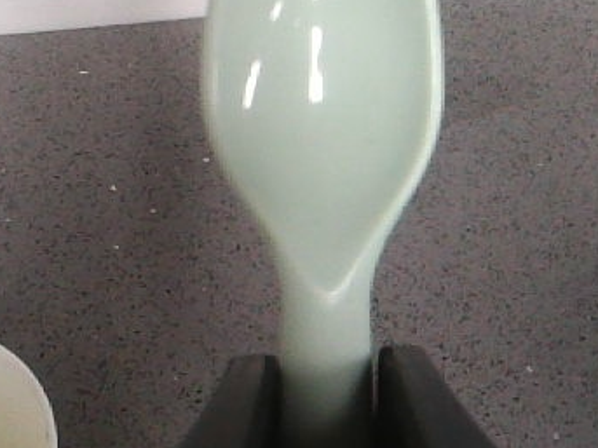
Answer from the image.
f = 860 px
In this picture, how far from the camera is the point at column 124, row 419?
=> 0.378m
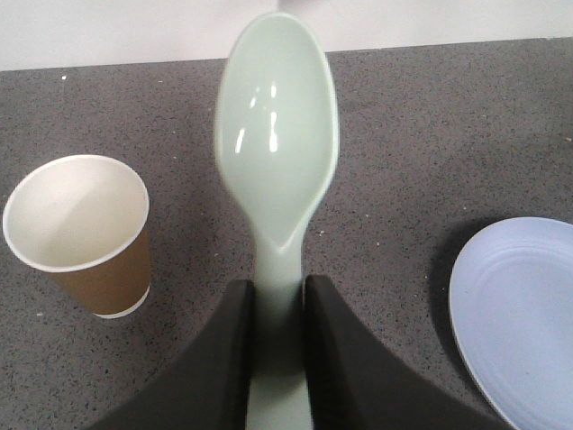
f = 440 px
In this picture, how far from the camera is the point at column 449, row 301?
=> 0.391m
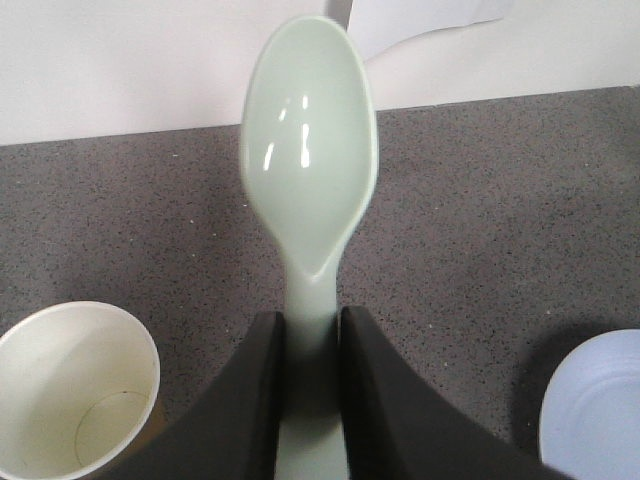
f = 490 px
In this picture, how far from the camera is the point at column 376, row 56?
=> 0.491m
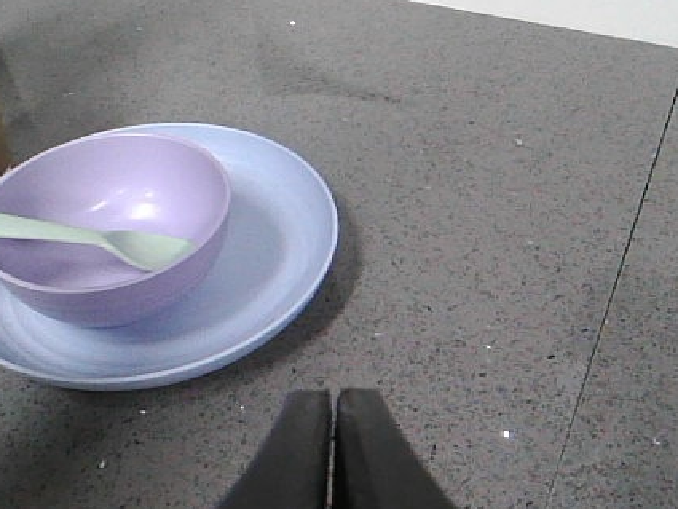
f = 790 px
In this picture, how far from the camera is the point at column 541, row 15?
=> 0.686m
